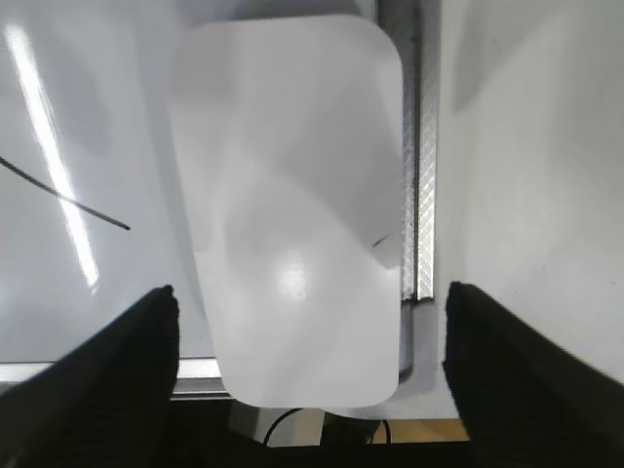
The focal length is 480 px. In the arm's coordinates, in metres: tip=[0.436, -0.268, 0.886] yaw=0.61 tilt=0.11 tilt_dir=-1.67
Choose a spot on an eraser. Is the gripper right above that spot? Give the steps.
Eraser: at (292, 205)
Where the gripper would land: (313, 269)
Offset right in the image ≈ -0.006 m
Offset up in the image ≈ 0.020 m
Image right, in the arm's axes = (cos(yaw), sin(yaw)) = (cos(0.61), sin(0.61)) = (0.820, 0.573)
Image up, in the arm's axes = (-sin(yaw), cos(yaw)) = (-0.573, 0.820)
Move = offset right × image right + offset up × image up = -0.006 × (0.820, 0.573) + 0.020 × (-0.573, 0.820) = (-0.016, 0.013) m
Target = tip + move = (0.436, -0.268) + (-0.016, 0.013) = (0.420, -0.255) m
Length of the move = √((-0.016)² + 0.013²) = 0.021 m
Lined up (within 0.02 m)? 0.021 ≥ 0.02, so no
